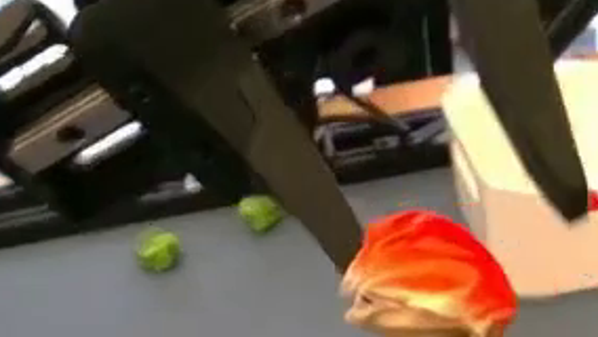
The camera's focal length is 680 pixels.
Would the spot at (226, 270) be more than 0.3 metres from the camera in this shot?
Yes.
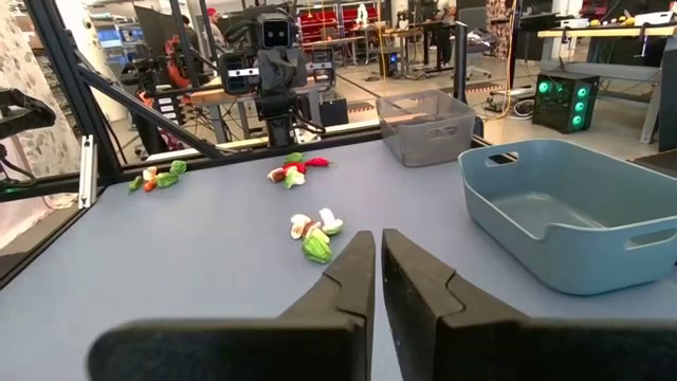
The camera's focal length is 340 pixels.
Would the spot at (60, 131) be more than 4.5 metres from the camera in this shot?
No.
